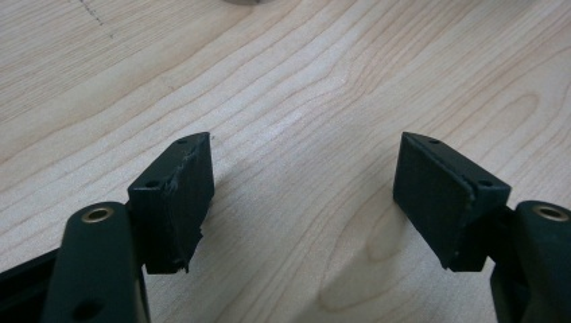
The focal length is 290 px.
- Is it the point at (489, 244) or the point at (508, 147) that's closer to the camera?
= point at (489, 244)
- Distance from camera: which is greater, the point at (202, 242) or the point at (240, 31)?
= point at (240, 31)
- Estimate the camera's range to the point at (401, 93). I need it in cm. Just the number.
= 12.5
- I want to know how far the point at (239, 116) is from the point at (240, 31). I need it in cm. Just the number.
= 4.9
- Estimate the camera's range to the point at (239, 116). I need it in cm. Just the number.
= 11.8
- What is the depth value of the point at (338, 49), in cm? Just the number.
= 13.5
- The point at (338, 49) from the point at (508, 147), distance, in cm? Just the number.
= 8.1
